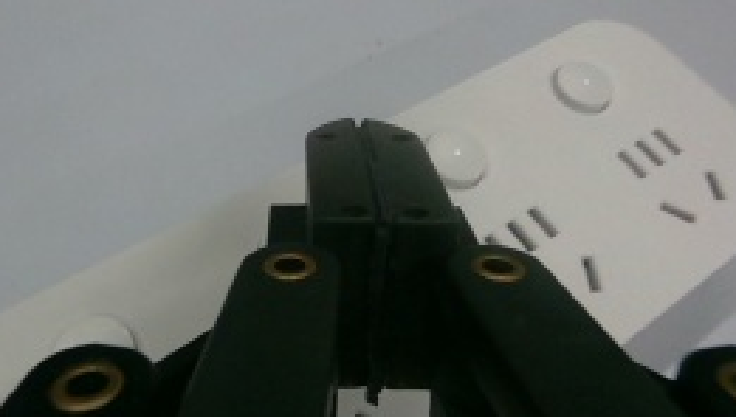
Prompt: How far into the scene is the round white button at x=458, y=156, counting from the camera? (Unit: mm) Tell me briefly.
Response: Maybe 138 millimetres.

Prompt: For this image, determine the depth of the spot at pixel x=49, y=21. (Unit: mm) Tell me briefly.
Response: Estimated at 182 millimetres.

Prompt: I'm trying to figure out if the spot at pixel x=311, y=356 or the spot at pixel x=77, y=63 is closer to the camera. Which? Tell me briefly.
Response: The spot at pixel x=311, y=356 is nearer.

Prompt: In three-dimensional space, how far apart are the spot at pixel x=565, y=116 and the round white button at x=458, y=156? (Unit: mm) Tell me briefly.
Response: Roughly 33 millimetres.

Prompt: For the spot at pixel x=565, y=116 and the spot at pixel x=18, y=367, which is farther from the camera? Tell me briefly.
Response: The more distant is the spot at pixel x=565, y=116.

Prompt: Estimate depth: the spot at pixel x=359, y=395. (Unit: mm) Tell me briefly.
Response: Roughly 107 millimetres from the viewpoint.

